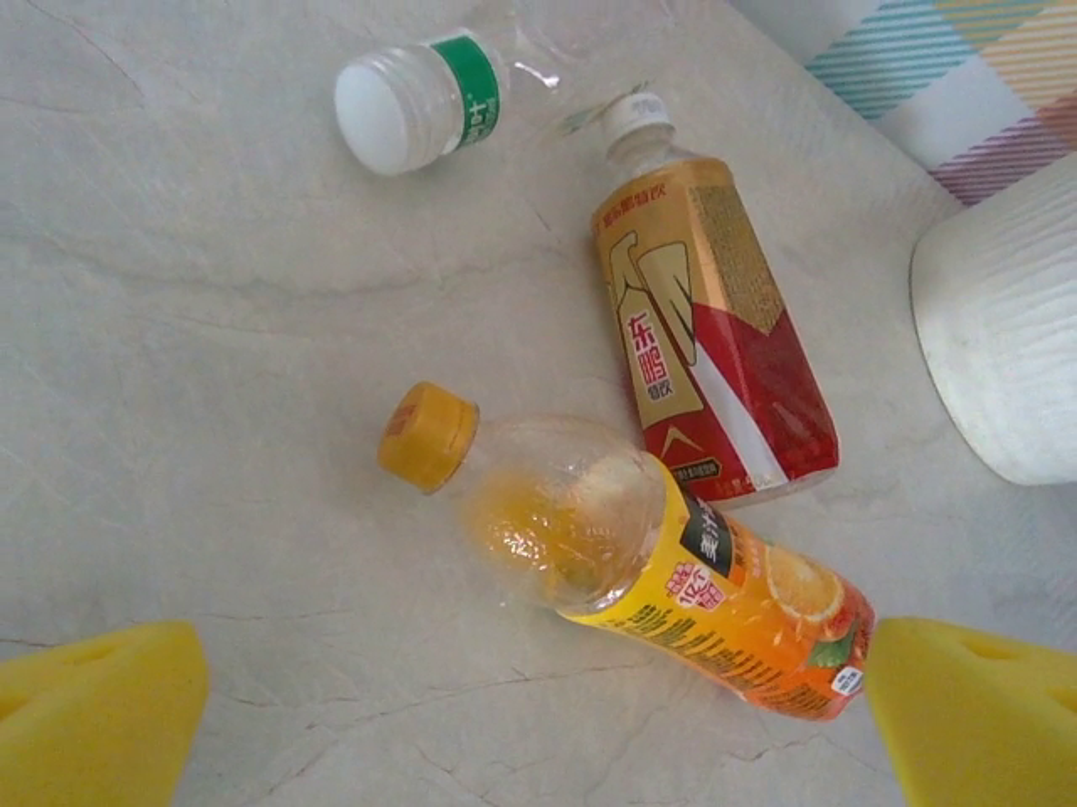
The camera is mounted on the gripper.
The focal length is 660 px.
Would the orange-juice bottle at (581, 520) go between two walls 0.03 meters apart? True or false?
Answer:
false
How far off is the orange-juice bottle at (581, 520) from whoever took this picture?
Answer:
It's 0.195 meters away.
